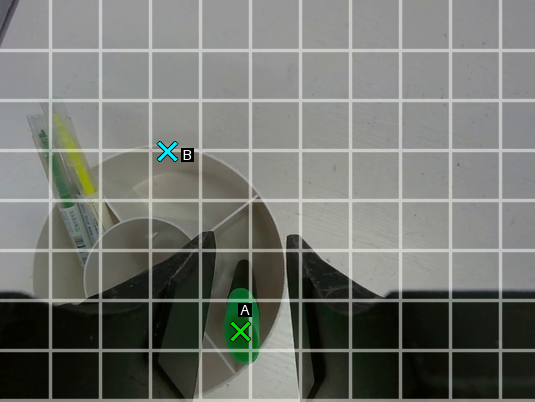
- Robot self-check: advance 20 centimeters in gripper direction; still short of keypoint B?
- No.
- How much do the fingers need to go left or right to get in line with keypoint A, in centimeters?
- Left by 0.5 centimeters.
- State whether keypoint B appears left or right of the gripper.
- Left.
